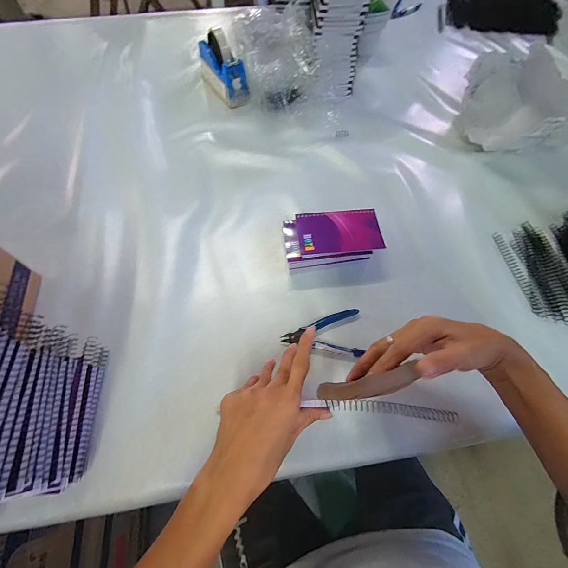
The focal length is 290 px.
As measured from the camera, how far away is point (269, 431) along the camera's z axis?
10.07 inches

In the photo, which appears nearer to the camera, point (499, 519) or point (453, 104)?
point (453, 104)

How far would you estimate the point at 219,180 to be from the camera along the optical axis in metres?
0.57

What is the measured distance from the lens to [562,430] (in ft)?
0.90

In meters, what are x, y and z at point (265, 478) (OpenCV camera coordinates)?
(-0.016, 0.168, 0.249)

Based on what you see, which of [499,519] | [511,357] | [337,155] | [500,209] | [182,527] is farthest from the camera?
[499,519]

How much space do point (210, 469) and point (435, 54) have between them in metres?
1.11

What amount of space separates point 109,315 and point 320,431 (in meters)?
0.34

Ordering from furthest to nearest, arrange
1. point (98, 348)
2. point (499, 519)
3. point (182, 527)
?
point (499, 519) → point (98, 348) → point (182, 527)

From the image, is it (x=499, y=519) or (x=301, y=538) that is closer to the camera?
(x=301, y=538)

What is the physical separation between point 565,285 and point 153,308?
630 millimetres

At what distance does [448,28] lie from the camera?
856mm

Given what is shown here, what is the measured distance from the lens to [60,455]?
11.96 inches

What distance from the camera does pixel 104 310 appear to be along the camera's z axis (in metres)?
0.43

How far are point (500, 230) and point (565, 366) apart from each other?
0.23 metres

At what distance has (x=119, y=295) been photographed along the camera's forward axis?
1.467ft

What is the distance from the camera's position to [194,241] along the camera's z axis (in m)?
0.50

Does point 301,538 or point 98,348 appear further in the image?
point 301,538

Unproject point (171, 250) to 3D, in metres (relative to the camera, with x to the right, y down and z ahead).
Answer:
(-0.195, -0.058, 0.499)

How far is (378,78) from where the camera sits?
2.452 feet

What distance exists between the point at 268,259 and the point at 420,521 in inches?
18.84

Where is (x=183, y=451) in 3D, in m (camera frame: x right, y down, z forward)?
(-0.121, 0.202, 0.348)

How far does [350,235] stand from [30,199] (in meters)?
0.66
